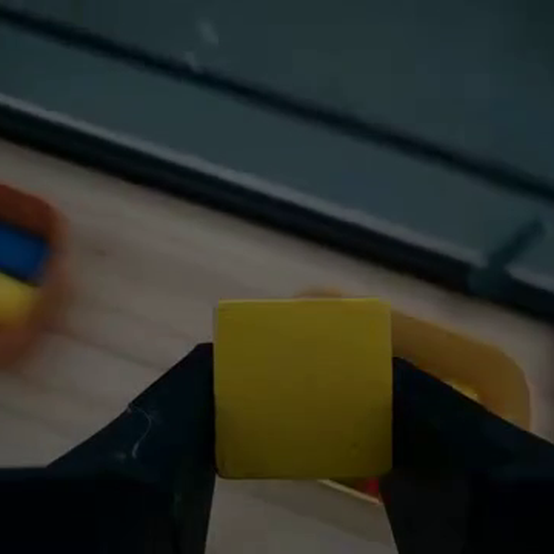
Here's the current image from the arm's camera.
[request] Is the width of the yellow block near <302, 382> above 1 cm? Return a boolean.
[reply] true
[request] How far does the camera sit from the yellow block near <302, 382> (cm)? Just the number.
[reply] 8.5
